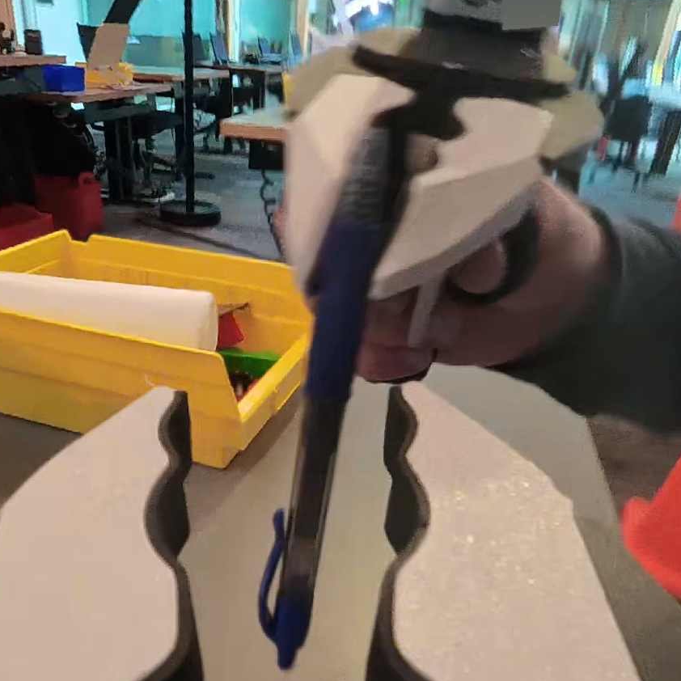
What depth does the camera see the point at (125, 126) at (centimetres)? 426.9 cm
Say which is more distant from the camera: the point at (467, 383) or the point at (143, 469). the point at (467, 383)
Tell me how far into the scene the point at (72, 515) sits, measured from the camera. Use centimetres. 8.6 cm
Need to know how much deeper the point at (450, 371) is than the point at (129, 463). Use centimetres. 58.8 cm
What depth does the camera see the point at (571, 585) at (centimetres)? 7.9 cm
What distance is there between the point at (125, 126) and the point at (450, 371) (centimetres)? 409.7 cm
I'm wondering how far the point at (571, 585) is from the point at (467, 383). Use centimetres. 59.2 cm
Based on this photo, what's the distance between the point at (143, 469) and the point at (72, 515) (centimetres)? 1.4 cm
